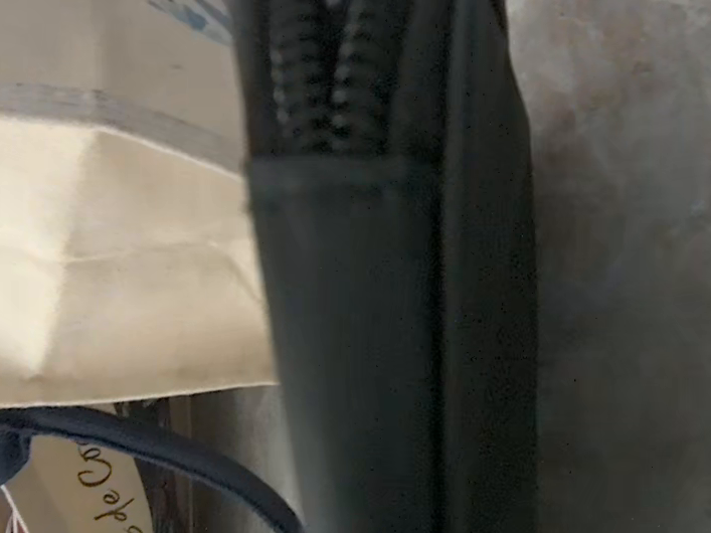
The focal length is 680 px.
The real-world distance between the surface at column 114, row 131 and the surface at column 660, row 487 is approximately 18 centimeters.
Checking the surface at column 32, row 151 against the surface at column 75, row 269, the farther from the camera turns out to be the surface at column 75, row 269.
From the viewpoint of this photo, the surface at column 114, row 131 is 21 centimeters away.
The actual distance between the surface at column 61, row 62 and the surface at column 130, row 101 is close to 2 centimeters.
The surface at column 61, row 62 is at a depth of 22 centimeters.
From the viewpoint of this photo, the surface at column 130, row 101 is 22 centimeters away.
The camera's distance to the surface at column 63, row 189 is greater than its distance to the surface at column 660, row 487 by 6 centimeters.
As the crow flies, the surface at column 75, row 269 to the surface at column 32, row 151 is 6 centimeters.
